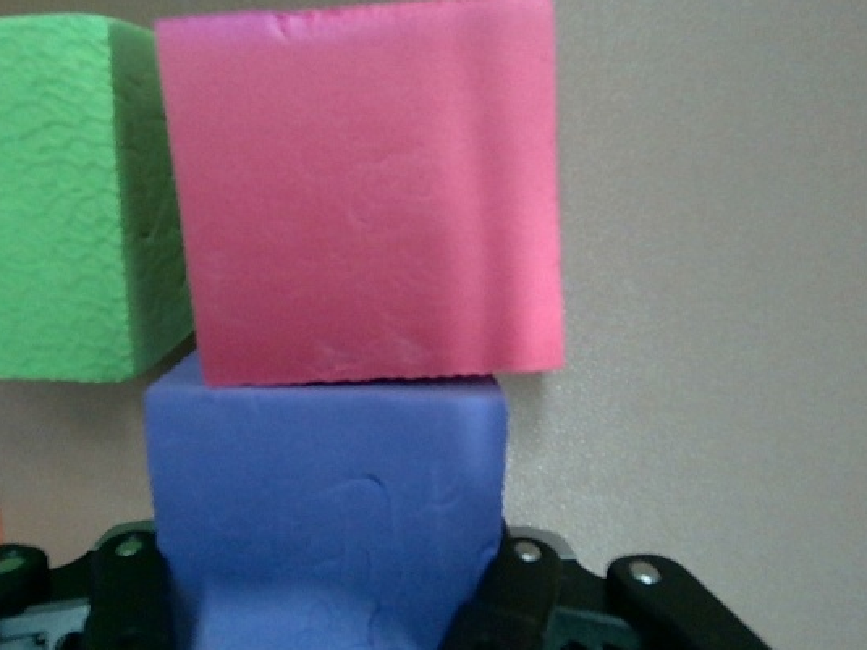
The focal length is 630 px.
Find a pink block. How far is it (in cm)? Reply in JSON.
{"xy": [364, 151], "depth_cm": 9.4}
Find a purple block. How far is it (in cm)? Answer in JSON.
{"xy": [327, 514], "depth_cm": 10.1}
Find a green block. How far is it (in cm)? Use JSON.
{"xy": [21, 243], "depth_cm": 9.9}
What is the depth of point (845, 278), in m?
0.154
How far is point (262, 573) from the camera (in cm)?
10.5
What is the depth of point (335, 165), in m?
0.094
